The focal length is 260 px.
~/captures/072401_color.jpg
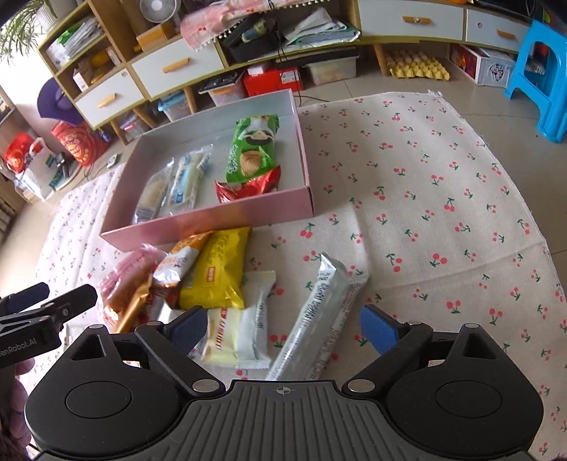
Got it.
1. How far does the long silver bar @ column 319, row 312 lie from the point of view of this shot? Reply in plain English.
Approximately 7.2 inches.
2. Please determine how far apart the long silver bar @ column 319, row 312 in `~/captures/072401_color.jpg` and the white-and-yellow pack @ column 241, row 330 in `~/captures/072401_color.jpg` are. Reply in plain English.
Best guess: 2.6 inches.
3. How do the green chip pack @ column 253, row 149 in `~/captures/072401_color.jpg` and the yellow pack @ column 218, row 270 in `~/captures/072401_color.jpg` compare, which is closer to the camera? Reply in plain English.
The yellow pack, by the look of it.
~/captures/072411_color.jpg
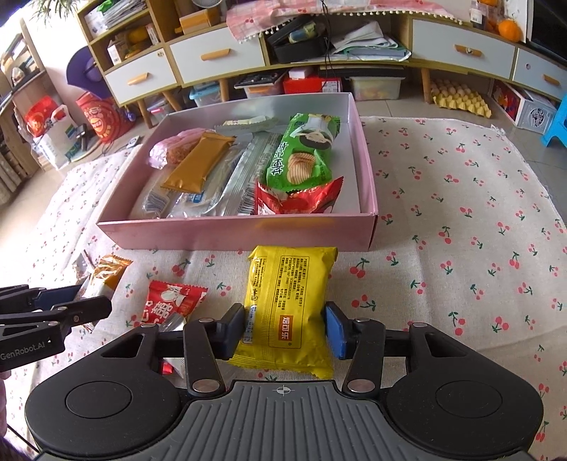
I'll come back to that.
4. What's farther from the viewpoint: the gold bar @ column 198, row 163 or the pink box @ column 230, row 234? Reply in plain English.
My answer is the gold bar.
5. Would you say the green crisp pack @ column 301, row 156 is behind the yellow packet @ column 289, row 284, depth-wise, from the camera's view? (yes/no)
Yes
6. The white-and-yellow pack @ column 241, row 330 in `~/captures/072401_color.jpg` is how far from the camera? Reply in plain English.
Roughly 8.0 inches.
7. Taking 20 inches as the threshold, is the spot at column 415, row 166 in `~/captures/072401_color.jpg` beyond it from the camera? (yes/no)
No
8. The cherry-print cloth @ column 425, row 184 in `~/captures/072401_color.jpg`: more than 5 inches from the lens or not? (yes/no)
Yes
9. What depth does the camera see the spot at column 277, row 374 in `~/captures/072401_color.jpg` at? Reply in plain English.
The camera is 6.6 inches from the spot at column 277, row 374 in `~/captures/072401_color.jpg`.
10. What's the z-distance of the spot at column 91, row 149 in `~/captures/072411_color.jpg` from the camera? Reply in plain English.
About 47.6 inches from the camera.
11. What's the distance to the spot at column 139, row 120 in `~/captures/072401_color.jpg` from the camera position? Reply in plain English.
It's about 41.7 inches away.
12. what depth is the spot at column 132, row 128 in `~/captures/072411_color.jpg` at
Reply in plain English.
Approximately 47.0 inches.
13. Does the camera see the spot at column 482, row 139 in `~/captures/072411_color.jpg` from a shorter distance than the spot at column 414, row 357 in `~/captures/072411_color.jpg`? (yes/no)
No
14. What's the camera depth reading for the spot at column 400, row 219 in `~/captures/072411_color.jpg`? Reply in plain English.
The depth is 8.5 inches.
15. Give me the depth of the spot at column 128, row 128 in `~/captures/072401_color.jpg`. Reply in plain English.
42.4 inches from the camera.
